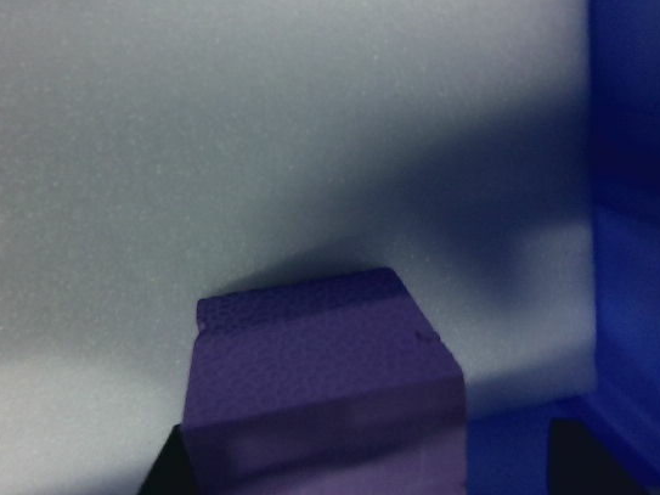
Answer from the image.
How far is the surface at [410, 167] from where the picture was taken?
Approx. 17.8 centimeters
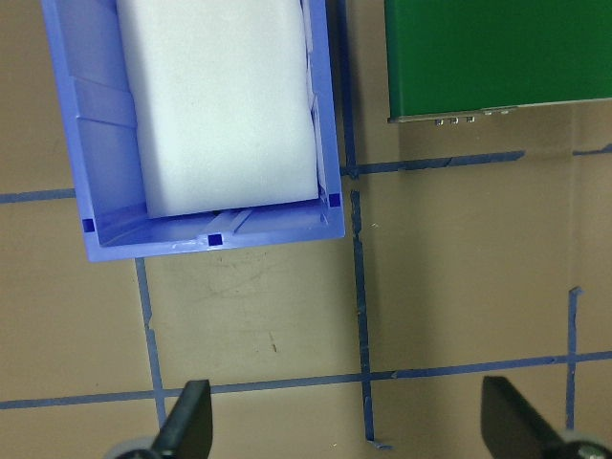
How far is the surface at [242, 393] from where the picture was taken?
Approx. 51.2 centimeters
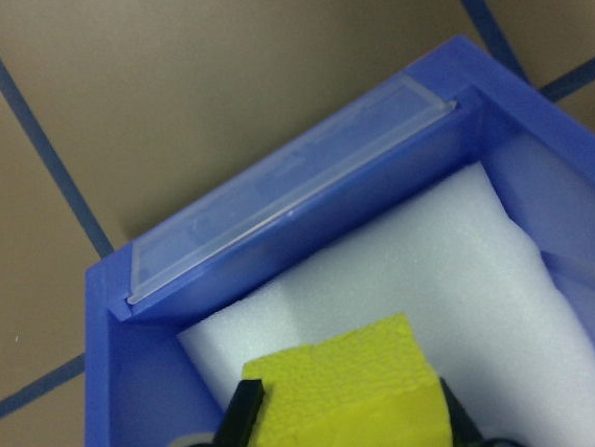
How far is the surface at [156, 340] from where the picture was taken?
Approx. 23.4 centimeters
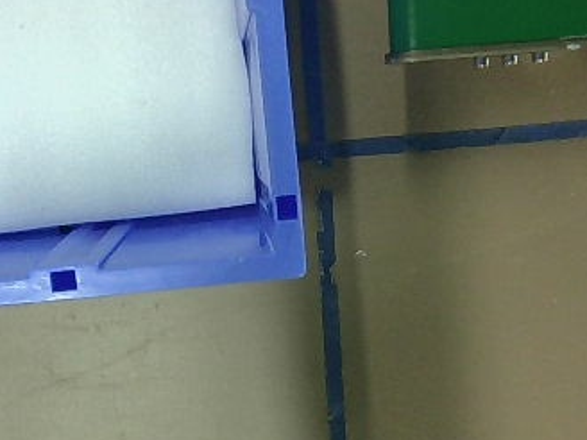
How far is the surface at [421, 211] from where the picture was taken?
Approx. 48.2 centimeters
